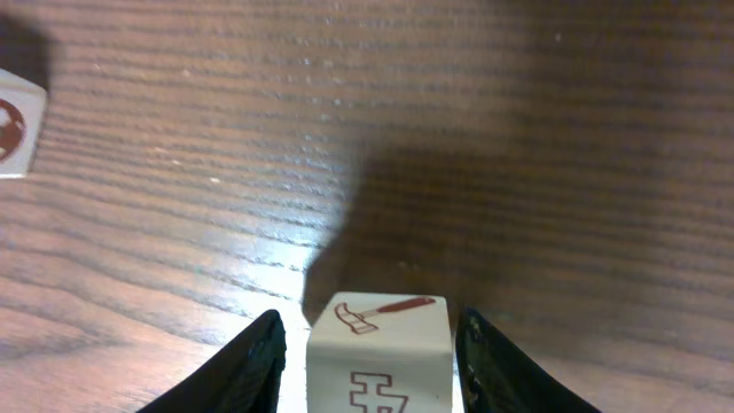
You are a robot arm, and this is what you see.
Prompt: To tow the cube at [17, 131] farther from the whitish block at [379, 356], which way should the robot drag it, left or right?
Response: left

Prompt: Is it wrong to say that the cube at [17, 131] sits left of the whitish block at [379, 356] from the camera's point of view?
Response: no

